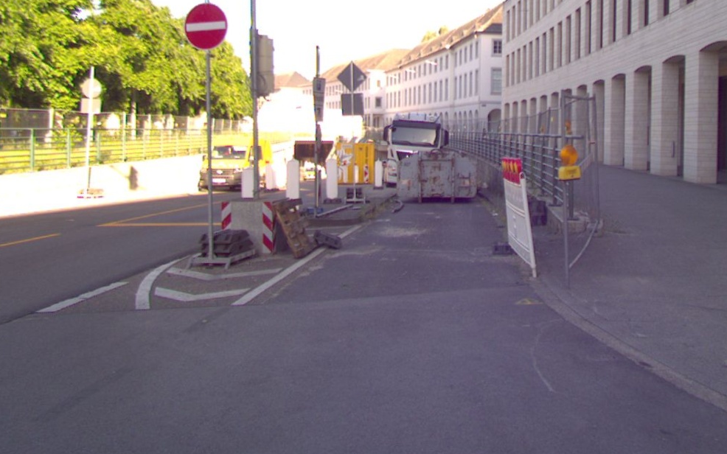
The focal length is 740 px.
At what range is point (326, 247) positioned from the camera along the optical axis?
1118 centimetres

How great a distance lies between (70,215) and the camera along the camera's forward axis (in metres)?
20.6

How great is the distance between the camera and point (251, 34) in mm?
10591

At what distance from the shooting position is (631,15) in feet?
91.1

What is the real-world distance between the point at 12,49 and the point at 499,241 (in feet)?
79.3

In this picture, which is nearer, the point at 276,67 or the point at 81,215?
the point at 276,67

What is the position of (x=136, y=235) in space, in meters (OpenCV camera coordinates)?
(-4.29, 0.11, 14.69)

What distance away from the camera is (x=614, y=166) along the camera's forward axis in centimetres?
3025

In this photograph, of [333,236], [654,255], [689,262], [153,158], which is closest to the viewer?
[689,262]

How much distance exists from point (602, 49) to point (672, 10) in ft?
36.8

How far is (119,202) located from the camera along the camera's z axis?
25759 mm

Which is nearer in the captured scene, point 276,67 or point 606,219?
point 276,67

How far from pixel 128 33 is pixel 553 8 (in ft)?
83.7

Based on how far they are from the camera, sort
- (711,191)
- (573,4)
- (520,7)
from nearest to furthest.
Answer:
(711,191), (573,4), (520,7)

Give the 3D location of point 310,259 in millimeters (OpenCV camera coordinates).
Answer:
(-716, 427, 10682)

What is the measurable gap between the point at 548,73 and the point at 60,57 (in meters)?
27.4

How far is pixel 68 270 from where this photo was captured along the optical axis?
1009 centimetres

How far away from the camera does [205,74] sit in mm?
58027

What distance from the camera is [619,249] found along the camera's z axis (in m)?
9.59

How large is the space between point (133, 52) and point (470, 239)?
3477 centimetres

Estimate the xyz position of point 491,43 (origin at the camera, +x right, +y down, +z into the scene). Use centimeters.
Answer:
(1328, -1841, 7381)

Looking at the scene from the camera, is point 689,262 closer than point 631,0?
Yes

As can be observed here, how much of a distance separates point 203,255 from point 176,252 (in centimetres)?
52
